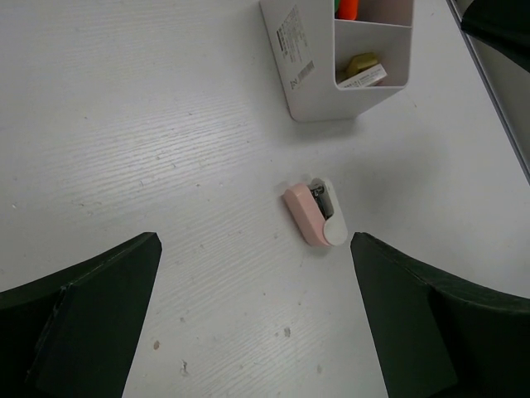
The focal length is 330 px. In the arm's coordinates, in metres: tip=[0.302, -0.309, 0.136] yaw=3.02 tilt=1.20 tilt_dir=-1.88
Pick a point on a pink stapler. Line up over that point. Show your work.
Pink stapler: at (313, 206)
Spot straight below the gripper: (194, 261)
Offset right in the picture ≈ 0.099 m
Offset up in the picture ≈ 0.050 m
Picture right, in the arm's axes = (cos(yaw), sin(yaw)) = (cos(3.02), sin(3.02)) = (-0.993, 0.121)
Picture up, in the arm's axes = (-sin(yaw), cos(yaw)) = (-0.121, -0.993)
Move = offset right × picture right + offset up × picture up = 0.099 × (-0.993, 0.121) + 0.050 × (-0.121, -0.993) = (-0.104, -0.038) m
Target = tip + move = (0.302, -0.309) + (-0.104, -0.038) = (0.198, -0.347) m
Distance to move = √((-0.104)² + (-0.038)²) = 0.111 m
Already lined up (within 0.02 m)? 0.111 ≥ 0.02, so no
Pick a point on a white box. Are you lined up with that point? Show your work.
White box: at (313, 43)
Spot straight below the gripper: (194, 261)
Offset right in the picture ≈ 0.075 m
Offset up in the picture ≈ 0.179 m
Picture right, in the arm's axes = (cos(yaw), sin(yaw)) = (cos(3.02), sin(3.02)) = (-0.993, 0.121)
Picture up, in the arm's axes = (-sin(yaw), cos(yaw)) = (-0.121, -0.993)
Move = offset right × picture right + offset up × picture up = 0.075 × (-0.993, 0.121) + 0.179 × (-0.121, -0.993) = (-0.096, -0.169) m
Target = tip + move = (0.302, -0.309) + (-0.096, -0.169) = (0.206, -0.478) m
Distance to move = √((-0.096)² + (-0.169)²) = 0.194 m
Lined up (within 0.02 m)? 0.194 ≥ 0.02, so no
